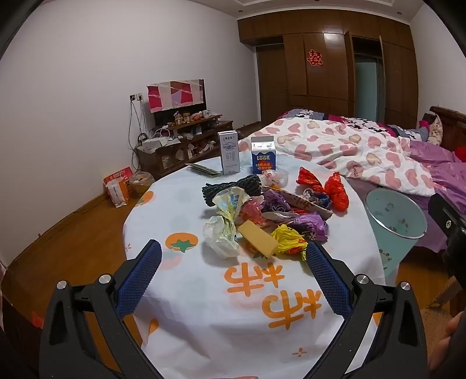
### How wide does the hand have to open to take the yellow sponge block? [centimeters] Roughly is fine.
3 cm

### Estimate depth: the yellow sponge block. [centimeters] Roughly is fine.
27 cm

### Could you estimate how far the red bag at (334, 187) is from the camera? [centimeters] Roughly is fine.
36 cm

